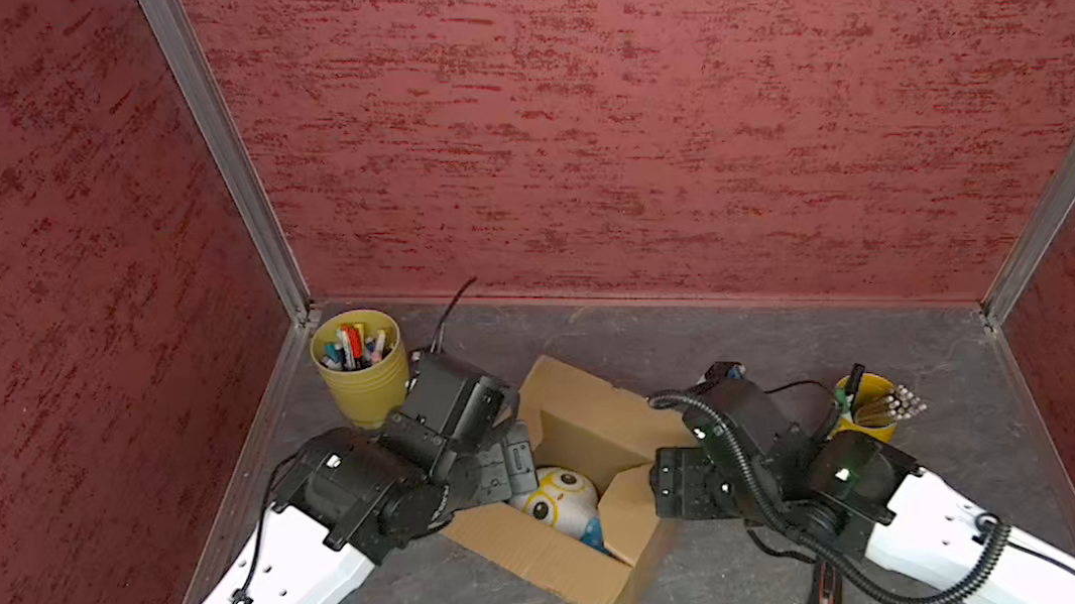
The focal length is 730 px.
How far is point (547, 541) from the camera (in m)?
0.785
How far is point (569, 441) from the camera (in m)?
0.885
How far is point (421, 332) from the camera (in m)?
1.202
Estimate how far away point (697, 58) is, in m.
0.923
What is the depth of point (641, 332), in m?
1.204
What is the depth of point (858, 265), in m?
1.201
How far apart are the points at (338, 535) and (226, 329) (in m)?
0.743
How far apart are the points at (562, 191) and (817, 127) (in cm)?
37.2
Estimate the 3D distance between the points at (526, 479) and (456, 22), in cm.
58.4
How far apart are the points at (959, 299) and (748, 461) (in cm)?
89.1
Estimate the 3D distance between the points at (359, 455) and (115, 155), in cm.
59.6
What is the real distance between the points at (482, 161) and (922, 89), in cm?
60.7
